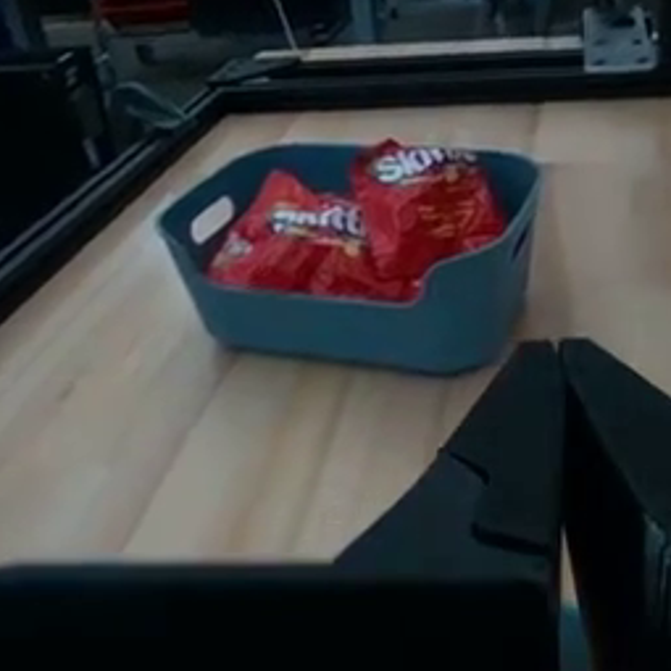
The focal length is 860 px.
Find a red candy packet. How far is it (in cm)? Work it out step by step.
Location: (422, 188)
Edge pixels: (366, 225), (482, 175)
Apparent size = sqrt((482 - 366)^2 + (225 - 175)^2) = 126 px
True size ≈ 5.5 cm
Distance = focal length * true size / apparent size = 860 * 5.5 / 126 = 37.5 cm
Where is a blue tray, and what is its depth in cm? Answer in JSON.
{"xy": [440, 332], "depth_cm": 32.9}
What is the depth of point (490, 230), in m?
0.355
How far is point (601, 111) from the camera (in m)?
0.602
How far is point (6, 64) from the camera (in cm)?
221.5
